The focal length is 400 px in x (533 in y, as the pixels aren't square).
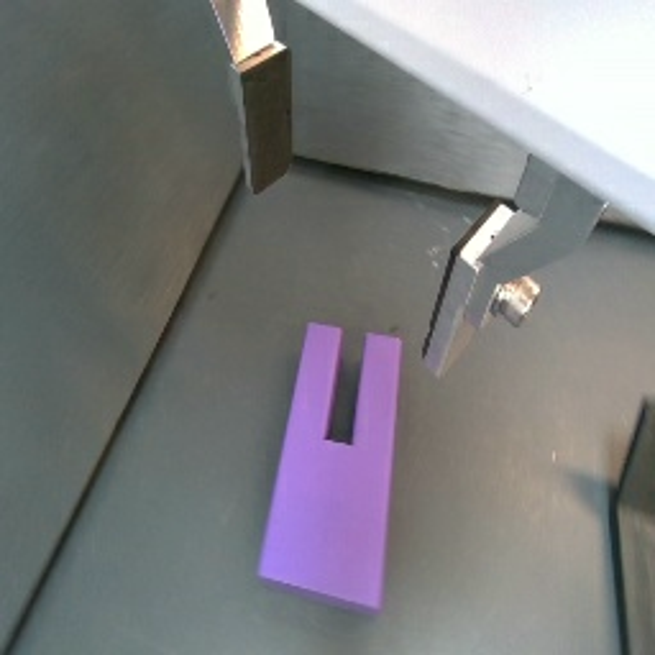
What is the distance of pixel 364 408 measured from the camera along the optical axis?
199 mm

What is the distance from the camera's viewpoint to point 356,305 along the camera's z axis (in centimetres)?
25.2

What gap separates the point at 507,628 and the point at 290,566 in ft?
0.316

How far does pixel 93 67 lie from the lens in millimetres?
232

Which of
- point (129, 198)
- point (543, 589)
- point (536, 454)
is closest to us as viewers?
point (543, 589)

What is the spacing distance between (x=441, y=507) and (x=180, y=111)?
24.6 centimetres

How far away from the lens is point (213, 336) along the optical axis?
24.7 centimetres

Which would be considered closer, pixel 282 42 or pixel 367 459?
pixel 367 459

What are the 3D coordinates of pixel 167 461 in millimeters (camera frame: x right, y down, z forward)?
(-81, 52, 212)

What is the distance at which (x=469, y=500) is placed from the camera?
0.196 metres

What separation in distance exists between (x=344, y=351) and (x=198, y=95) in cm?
17.4

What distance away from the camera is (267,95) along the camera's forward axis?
0.468ft

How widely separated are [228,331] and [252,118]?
0.122m

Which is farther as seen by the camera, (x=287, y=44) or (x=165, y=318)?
(x=287, y=44)

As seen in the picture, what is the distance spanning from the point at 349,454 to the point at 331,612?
53 mm

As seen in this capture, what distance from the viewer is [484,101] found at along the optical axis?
7.1cm

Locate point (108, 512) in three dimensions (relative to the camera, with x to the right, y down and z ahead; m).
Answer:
(-0.107, 0.069, 0.201)

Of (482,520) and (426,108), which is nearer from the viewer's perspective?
(482,520)

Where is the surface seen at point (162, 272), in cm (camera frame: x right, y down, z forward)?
(-9.7, -2.7, 24.5)

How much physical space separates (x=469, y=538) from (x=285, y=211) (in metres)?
0.199

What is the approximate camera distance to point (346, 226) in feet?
0.930

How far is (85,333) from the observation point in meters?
0.209

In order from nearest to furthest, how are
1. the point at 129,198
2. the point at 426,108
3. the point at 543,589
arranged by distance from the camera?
the point at 543,589, the point at 129,198, the point at 426,108
